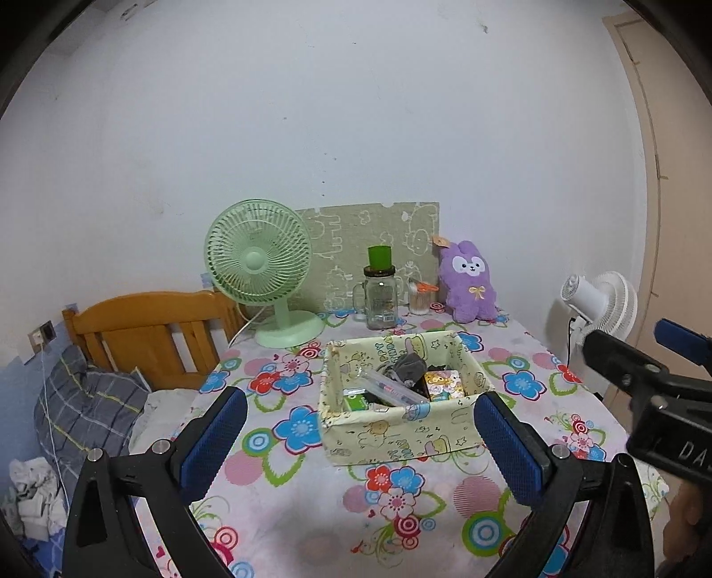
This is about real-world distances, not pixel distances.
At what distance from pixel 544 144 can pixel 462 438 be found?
0.873 meters

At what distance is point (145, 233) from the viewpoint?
25.01 inches

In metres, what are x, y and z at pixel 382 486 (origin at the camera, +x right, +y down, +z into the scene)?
(0.027, 0.204, 0.271)

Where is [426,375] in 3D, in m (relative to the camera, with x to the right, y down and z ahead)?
(0.092, 0.088, 0.357)

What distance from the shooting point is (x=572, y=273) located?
76.4cm

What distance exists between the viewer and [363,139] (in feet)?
1.965

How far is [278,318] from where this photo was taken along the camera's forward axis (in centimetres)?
63.6

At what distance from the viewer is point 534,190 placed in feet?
2.155

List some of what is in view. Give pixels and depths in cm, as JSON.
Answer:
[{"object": "small toothpick jar", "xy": [421, 300], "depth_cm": 68.6}, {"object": "wooden headboard", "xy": [147, 329], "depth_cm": 72.5}, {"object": "green lid", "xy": [380, 258], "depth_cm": 59.0}, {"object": "green desk fan", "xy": [258, 262], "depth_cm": 47.4}, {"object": "purple plush rabbit", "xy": [470, 285], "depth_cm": 62.7}, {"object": "pale yellow fabric box", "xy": [401, 440], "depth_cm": 28.0}]

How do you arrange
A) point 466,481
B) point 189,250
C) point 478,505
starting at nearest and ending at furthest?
point 478,505 → point 466,481 → point 189,250

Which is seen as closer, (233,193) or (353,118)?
(353,118)

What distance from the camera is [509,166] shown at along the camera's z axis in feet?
2.066

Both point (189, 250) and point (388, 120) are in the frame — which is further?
point (189, 250)

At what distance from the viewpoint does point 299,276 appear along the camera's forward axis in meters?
0.529

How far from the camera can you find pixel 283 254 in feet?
1.589

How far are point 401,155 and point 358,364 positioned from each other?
53.7 centimetres

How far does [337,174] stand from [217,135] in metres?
0.363

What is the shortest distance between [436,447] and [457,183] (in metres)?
0.649
